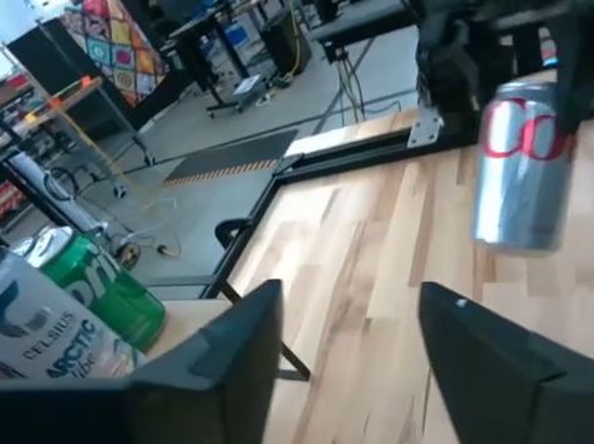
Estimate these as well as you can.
Q: If the camera pans left, will the silver can at pixel (526,159) drift toward the middle of the frame?
A: no
Q: To protect a centred gripper from the white can at pixel (5,310), on which side should a bumper pad go, right or left?
A: left
Q: If the green can at pixel (60,253) slides right in the image, does the sideways gap between it and the silver can at pixel (526,159) get smaller?
A: yes
Q: If a vertical line through the gripper splits the frame and I delete the piece holding the white can at pixel (5,310), is it the left or right piece that gets deleted?
A: left
